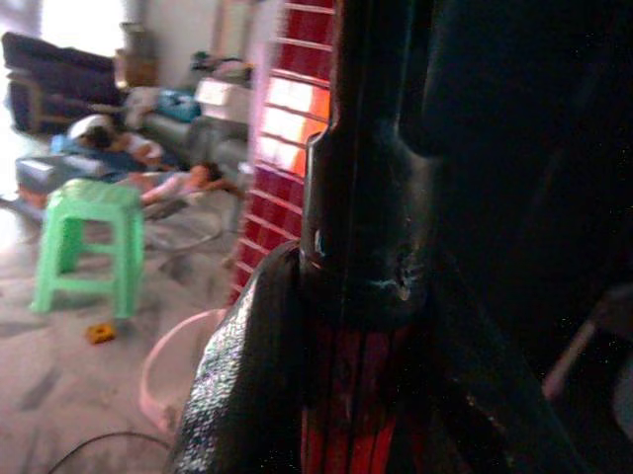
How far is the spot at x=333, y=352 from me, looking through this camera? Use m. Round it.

Approx. 0.07 m

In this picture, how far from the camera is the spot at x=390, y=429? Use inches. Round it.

Approx. 3 in

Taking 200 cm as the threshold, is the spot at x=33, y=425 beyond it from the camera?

Nope

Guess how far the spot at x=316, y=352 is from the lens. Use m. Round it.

Approx. 0.07 m

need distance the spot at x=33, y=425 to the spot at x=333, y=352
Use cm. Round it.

Approx. 122 cm

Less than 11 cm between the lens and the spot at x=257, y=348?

Yep

